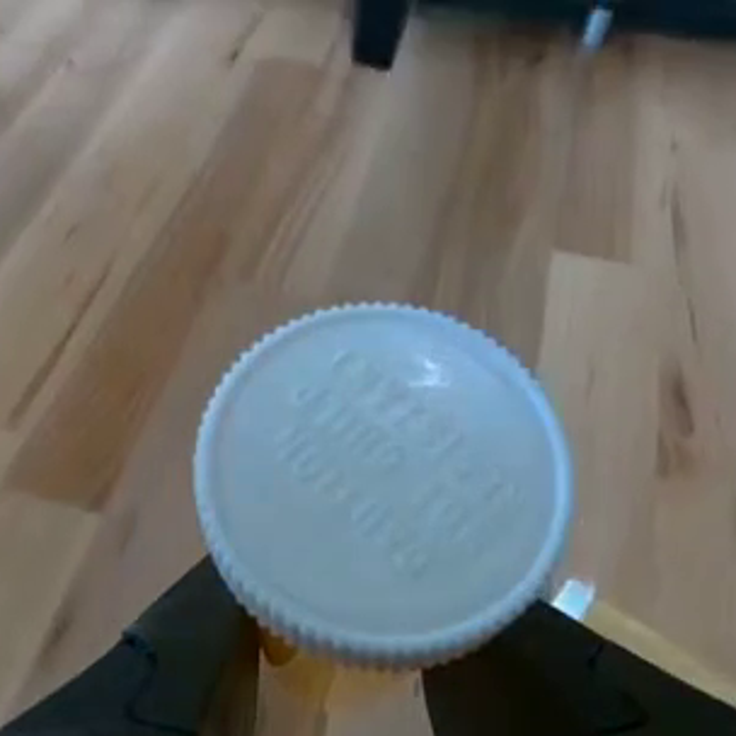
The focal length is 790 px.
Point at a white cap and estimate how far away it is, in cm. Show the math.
Position in the image: (383, 485)
Edge pixels: (194, 486), (570, 486)
Size in the image = 570 − 194 = 376 px
True size ≈ 3.2 cm
Depth = focal length × true size / size in the image = 790 × 3.2 / 376 = 6.7 cm
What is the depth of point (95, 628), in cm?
23.6
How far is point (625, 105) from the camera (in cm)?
39.9
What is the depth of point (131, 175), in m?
0.36
